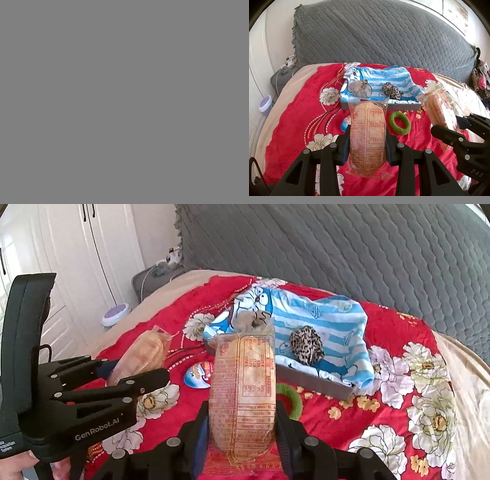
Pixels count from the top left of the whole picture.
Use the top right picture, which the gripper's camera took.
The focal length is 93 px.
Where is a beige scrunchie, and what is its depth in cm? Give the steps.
Pixel: (360, 89)
Opposite edges: (350, 92), (371, 87)
Span in the image = √((371 - 350)² + (92 - 87)²) = 22 px
True span ≈ 8.6 cm
Distance from the camera = focal length · true span / span in the image = 93 · 8.6 / 22 = 36.4 cm
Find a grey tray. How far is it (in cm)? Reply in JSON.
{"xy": [400, 106], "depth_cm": 31.5}
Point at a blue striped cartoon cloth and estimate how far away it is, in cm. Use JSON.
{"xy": [393, 77], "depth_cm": 44.9}
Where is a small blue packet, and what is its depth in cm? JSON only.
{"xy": [345, 122], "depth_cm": 25.9}
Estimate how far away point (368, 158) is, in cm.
7.9
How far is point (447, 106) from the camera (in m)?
0.100
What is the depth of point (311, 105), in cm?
30.8
